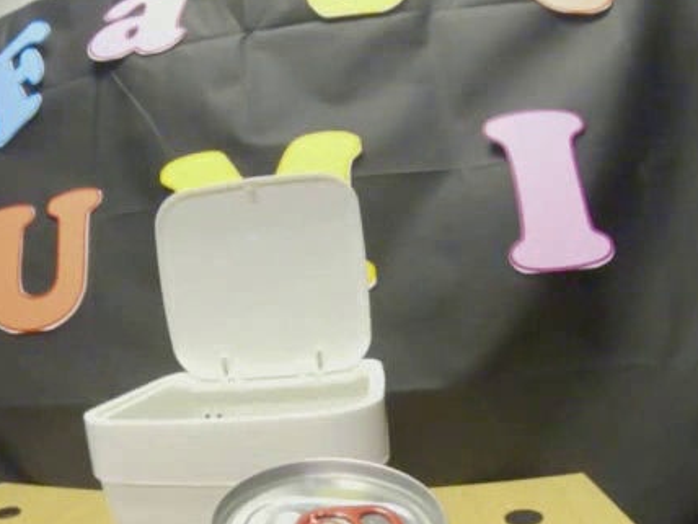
How far off is the spot at pixel column 38, row 288 from whoever took this picture?

Roughly 0.901 metres.

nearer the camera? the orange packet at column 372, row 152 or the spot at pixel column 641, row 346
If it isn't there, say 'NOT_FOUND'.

NOT_FOUND

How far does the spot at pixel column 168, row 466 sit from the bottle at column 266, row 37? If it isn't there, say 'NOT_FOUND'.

NOT_FOUND

